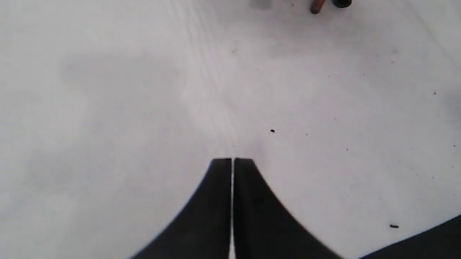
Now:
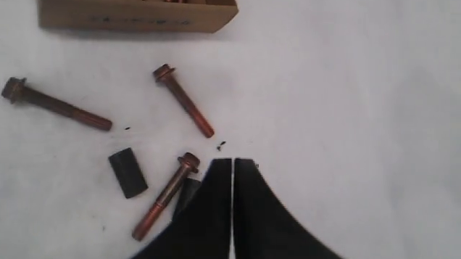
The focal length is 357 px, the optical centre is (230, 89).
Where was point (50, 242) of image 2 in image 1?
[264, 10]
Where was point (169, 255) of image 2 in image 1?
on the gripper
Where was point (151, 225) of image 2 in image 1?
[322, 6]
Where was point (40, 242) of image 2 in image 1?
[258, 10]
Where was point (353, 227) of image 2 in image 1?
out of view
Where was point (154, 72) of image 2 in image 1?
out of view
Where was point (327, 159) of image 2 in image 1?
out of view
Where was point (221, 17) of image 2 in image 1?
out of view
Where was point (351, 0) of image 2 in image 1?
out of view
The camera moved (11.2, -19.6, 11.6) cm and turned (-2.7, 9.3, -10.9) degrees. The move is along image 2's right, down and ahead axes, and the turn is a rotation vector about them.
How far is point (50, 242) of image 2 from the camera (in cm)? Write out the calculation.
In image 1: (264, 10)
Lens distortion: small
Corrected for the turn = (264, 10) rotated by (2.7, -9.3, 10.9) degrees = (222, -5)
Disparity in y = -5 - 242 = -247 px
Pixels from centre = -5 - 89 = -94 px
Depth = (focal length * move down - pixels from centre * move ahead) / disparity = (357 * (-19.6) - (-94) * 11.6) / (-247) = (-6997.2 - (-1090.4)) / (-247) = -5906.8 / (-247) = 23.9 cm
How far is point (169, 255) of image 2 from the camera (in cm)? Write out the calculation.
In image 1: it moves with the camera, so can't triangulate
Depth by eye ≈ 6.6 cm
